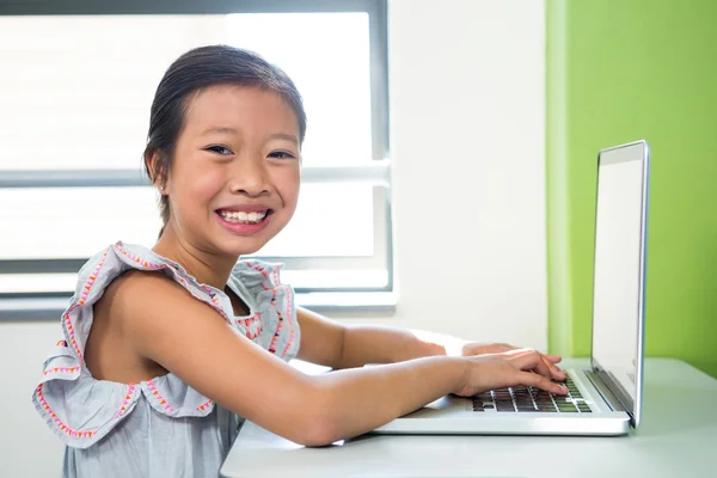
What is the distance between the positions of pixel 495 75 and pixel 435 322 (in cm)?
54

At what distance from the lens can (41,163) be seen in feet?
7.06

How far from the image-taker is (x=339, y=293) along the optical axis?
6.58 ft

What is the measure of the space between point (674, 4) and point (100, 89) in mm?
1354

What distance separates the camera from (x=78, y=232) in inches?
85.5

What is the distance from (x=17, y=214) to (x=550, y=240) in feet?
4.37

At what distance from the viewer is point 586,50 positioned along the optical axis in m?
1.49

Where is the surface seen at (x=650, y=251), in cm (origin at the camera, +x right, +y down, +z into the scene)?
(50, 2, 147)

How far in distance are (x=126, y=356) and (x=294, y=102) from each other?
0.40 m

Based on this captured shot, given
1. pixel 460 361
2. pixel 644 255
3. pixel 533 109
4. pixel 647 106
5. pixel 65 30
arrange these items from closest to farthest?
pixel 644 255 → pixel 460 361 → pixel 647 106 → pixel 533 109 → pixel 65 30

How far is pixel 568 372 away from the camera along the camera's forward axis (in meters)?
1.24

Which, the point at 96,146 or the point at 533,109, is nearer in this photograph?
the point at 533,109

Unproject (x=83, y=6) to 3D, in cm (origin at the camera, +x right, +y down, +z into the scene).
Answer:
(-66, -56, 204)

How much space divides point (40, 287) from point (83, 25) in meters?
0.65

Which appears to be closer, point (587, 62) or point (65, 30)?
point (587, 62)

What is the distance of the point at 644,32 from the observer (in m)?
1.47

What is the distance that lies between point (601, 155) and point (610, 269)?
0.64 ft

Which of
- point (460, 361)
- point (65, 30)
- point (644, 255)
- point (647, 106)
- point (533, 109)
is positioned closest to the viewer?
point (644, 255)

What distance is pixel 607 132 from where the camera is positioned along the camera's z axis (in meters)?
1.49

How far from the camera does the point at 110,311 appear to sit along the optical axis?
1062mm

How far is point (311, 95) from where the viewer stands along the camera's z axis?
2.12m

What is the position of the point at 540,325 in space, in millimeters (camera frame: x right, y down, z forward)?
(387, 184, 1812)
